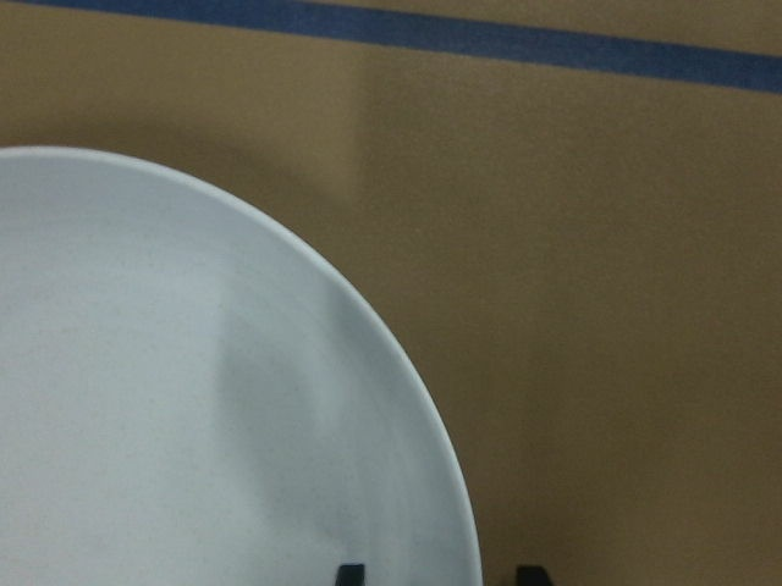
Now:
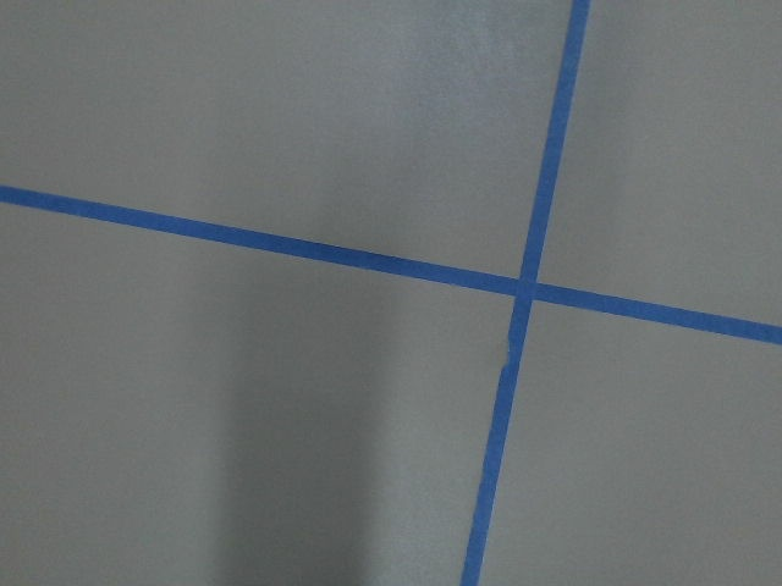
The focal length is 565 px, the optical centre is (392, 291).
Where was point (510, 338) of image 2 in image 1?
out of view
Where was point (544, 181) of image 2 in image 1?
out of view
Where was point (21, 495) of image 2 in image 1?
out of view
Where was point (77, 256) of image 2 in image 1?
[35, 80]
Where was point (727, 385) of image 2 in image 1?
out of view
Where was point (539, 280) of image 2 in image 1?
out of view
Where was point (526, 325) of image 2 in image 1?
out of view
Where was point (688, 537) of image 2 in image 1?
out of view
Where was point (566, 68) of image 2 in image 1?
out of view
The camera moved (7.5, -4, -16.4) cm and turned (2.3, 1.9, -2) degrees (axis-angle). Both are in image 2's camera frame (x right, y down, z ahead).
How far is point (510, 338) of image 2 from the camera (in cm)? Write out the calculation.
In image 1: out of view, so can't triangulate
Depth ≈ 32.5 cm
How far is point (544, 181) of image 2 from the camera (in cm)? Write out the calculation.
In image 1: out of view, so can't triangulate
Depth ≈ 32.4 cm
